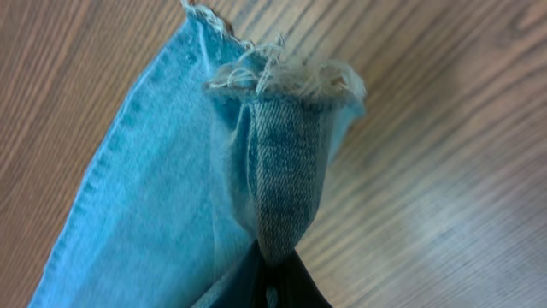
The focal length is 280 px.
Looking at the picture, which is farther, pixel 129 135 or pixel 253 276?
pixel 129 135

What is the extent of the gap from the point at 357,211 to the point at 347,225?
0.013 metres

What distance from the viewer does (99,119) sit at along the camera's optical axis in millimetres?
207

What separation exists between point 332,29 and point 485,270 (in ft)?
0.608

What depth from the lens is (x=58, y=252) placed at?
255 mm

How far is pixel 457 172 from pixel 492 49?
71 millimetres

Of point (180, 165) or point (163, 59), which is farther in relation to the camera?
point (180, 165)

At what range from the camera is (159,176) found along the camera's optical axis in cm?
21.0

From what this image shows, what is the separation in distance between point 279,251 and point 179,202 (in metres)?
0.152

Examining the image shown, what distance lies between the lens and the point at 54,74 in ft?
0.665

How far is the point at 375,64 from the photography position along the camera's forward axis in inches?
6.32

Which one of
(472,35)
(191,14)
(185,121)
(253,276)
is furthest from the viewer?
(185,121)

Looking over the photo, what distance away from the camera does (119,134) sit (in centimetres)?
20.6

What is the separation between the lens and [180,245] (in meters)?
0.227

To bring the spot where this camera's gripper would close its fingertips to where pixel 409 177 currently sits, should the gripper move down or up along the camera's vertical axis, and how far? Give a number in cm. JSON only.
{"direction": "up", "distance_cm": 1.9}

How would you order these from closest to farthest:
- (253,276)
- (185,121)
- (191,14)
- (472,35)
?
1. (253,276)
2. (472,35)
3. (191,14)
4. (185,121)

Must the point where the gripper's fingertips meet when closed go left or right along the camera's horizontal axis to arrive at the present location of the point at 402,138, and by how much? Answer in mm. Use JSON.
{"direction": "right", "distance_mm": 81}

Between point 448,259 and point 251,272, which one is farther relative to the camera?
point 448,259

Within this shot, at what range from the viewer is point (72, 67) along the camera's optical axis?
19.8cm

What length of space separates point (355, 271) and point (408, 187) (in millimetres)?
74

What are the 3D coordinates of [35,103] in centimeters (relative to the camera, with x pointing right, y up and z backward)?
(-18.3, 3.8, -21.3)

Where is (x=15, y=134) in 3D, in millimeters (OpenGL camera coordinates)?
(-210, 15, -226)

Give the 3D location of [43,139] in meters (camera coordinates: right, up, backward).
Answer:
(-0.184, 0.010, -0.222)

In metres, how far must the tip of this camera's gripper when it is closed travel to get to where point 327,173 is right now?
0.099

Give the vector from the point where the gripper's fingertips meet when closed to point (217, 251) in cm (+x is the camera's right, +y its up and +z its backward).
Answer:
(-4.3, -4.5, -12.7)

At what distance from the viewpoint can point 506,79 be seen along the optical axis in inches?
5.92

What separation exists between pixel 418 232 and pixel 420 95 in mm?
90
